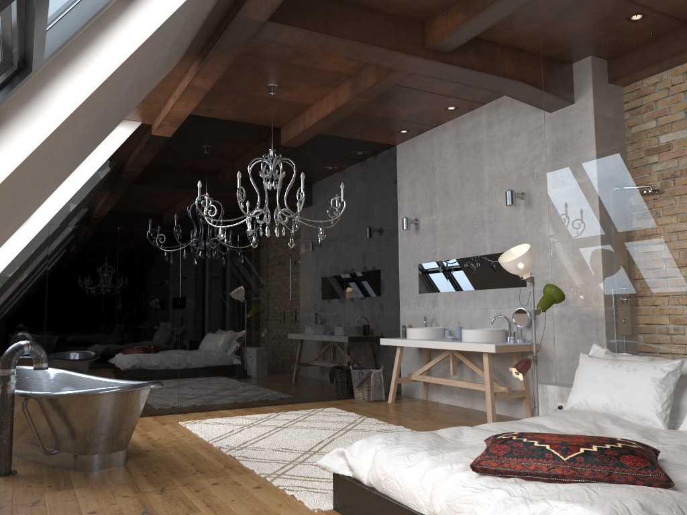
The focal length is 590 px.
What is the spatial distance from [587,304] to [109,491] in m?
3.59

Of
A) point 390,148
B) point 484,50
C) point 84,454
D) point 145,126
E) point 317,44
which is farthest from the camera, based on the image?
point 390,148

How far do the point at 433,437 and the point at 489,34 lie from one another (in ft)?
11.2

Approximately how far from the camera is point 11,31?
2123 mm

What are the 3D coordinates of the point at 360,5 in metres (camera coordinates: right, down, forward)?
(0.13, -1.89, 4.47)

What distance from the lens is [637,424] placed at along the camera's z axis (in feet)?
11.2

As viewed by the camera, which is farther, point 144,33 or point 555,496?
point 144,33

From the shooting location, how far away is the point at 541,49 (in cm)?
524

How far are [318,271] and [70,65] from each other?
494 centimetres

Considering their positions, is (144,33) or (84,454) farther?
(84,454)

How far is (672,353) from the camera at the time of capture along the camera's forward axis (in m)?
3.95

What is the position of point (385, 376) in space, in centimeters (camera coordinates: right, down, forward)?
(55, 155, 774)

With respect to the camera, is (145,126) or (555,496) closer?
(555,496)

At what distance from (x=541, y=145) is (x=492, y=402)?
2.55m

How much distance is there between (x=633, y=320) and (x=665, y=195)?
897 millimetres

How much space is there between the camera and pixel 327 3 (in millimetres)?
4328

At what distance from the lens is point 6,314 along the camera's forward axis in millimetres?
5768

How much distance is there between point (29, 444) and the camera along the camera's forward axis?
14.6 feet

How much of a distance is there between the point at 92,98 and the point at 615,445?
9.06 ft

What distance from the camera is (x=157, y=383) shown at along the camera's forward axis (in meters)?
4.20

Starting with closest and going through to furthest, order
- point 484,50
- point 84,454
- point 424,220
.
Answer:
1. point 84,454
2. point 484,50
3. point 424,220

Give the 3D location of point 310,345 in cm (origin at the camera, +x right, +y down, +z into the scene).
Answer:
(-40, 108, 727)

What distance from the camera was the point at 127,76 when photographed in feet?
10.5
